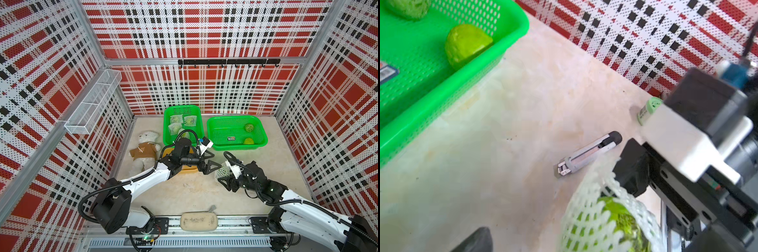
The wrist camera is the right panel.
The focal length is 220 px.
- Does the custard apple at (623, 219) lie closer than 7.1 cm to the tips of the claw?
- Yes
